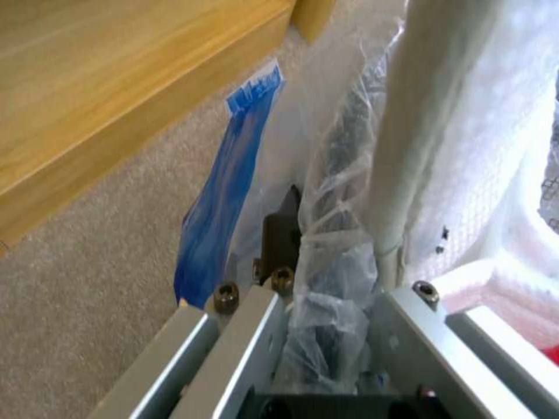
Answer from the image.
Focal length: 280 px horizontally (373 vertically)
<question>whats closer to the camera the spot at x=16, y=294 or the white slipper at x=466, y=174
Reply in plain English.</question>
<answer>Of the spot at x=16, y=294 and the white slipper at x=466, y=174, the camera is closer to the white slipper at x=466, y=174.</answer>
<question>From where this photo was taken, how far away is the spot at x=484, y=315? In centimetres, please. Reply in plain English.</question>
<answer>The camera is separated from the spot at x=484, y=315 by 7.9cm.</answer>
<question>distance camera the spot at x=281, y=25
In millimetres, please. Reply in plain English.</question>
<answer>The depth of the spot at x=281, y=25 is 590mm.</answer>
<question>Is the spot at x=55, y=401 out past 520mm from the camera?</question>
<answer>nope</answer>
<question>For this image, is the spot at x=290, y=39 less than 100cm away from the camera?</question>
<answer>yep</answer>
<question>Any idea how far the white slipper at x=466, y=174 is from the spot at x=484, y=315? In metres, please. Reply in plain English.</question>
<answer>The actual distance between the white slipper at x=466, y=174 and the spot at x=484, y=315 is close to 0.034m.</answer>
